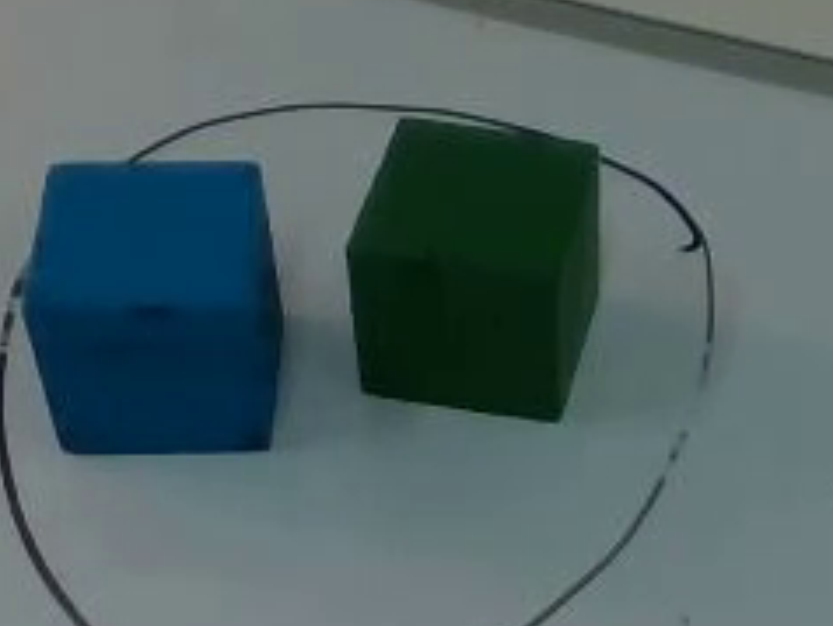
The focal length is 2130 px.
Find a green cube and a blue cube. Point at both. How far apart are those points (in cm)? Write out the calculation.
Green cube: at (474, 253), depth ≈ 47.4 cm
Blue cube: at (152, 295), depth ≈ 46.5 cm
Offset across the image ≈ 7.0 cm
Depth offset = 47.4 - 46.5 = 0.9 cm
Straight-line distance = √(offset across the image² + depth offset²) = √(7.0² + 0.9²) = 7.1 cm
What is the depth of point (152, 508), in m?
0.49
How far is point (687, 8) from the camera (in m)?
0.63
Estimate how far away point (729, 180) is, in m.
0.57
